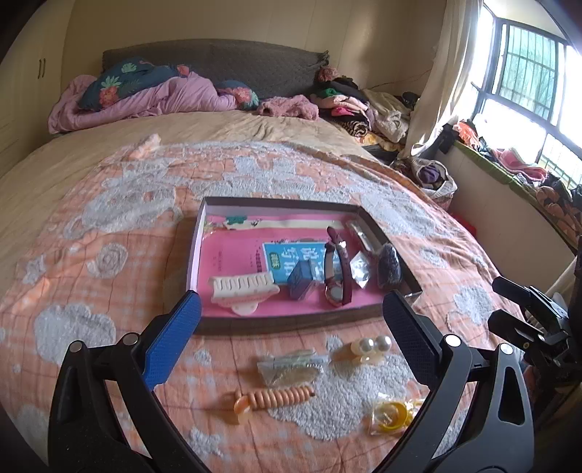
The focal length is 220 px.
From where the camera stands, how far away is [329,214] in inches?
16.88

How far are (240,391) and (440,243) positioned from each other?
0.515 meters

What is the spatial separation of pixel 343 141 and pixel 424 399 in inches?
42.92

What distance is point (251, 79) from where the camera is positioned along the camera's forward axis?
5.196ft

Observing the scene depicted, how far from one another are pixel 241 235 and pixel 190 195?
0.490ft

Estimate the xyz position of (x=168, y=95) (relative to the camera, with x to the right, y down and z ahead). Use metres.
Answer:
(-0.740, -0.832, 1.028)

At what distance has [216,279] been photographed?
0.741 feet

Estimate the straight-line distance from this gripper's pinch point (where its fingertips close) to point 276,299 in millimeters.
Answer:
146

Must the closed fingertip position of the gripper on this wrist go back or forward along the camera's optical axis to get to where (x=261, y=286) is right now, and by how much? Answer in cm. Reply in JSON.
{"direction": "forward", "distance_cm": 10.4}

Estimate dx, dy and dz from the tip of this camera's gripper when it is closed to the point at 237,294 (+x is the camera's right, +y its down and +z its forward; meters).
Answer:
(-0.055, 0.030, 0.091)

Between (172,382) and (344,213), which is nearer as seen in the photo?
(172,382)

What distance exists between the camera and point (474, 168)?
4.215 feet

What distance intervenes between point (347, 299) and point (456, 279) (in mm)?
281

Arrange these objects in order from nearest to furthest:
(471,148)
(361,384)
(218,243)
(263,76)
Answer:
(361,384) < (218,243) < (471,148) < (263,76)

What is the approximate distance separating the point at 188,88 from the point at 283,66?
3.174 ft

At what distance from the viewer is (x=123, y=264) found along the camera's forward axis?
0.249 meters

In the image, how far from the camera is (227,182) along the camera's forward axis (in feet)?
1.560

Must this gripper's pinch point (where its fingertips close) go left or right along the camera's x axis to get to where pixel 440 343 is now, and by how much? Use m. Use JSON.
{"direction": "right", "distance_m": 0.058}

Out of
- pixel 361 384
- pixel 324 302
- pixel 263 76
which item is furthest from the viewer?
pixel 263 76

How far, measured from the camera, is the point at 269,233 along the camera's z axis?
0.370 metres

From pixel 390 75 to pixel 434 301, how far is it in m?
2.651

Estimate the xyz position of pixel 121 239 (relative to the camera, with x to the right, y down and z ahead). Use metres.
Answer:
(-0.259, 0.012, 0.273)

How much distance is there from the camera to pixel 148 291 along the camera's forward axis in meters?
0.231

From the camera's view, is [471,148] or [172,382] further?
[471,148]

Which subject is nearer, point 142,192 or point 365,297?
point 365,297

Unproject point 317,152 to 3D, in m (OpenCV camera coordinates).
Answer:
(0.095, -0.277, 0.745)

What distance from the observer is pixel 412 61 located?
5.100ft
